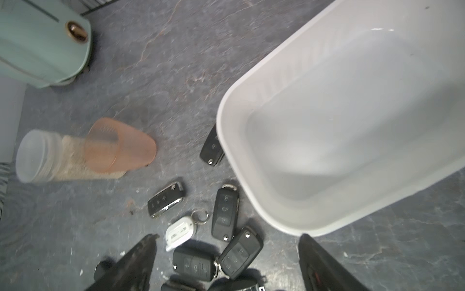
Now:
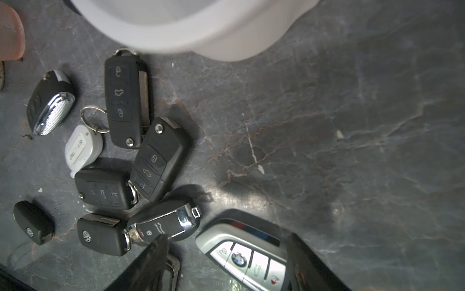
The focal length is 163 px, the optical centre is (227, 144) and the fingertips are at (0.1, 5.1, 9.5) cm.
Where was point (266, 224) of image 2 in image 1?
out of view
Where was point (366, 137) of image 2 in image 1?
[358, 258]
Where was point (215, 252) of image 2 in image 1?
out of view
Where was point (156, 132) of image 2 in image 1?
[245, 236]
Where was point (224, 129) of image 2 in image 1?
[281, 238]
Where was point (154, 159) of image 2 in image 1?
[240, 251]
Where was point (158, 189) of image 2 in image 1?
[239, 271]
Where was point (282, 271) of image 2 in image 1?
out of view
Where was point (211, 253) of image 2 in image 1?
out of view
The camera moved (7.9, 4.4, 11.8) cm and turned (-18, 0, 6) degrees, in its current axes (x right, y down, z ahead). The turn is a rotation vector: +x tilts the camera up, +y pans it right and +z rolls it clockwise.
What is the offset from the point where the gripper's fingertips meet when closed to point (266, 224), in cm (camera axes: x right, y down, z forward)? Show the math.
In image 1: out of view, so can't triangulate
Depth ≈ 11.6 cm
Right of the camera ≈ 2.8 cm
Down from the camera ≈ 5.3 cm
From the fingertips = (right, down, depth) - fingertips = (2.8, 5.3, 11.6) - (0.1, 5.1, 9.5) = (2.7, 0.2, 2.1) cm
Is that point where the fingertips would close? no
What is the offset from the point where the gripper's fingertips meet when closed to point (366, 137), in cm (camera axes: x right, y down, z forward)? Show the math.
In image 1: (358, 258)
Lens distortion: small, but non-square pixels can throw off triangulation
Depth ≈ 8.6 cm
Right of the camera = (x - centre x) * depth / focal length = (366 - 227) * 8.6 / 163 = 7.3 cm
Down from the camera = (y - centre y) * depth / focal length = (137 - 144) * 8.6 / 163 = -0.4 cm
From the fingertips = (right, down, depth) - fingertips = (7.3, -0.4, 8.6) - (0.1, 5.1, 9.5) = (7.2, -5.5, -0.9) cm
Is that point where the fingertips would close? no
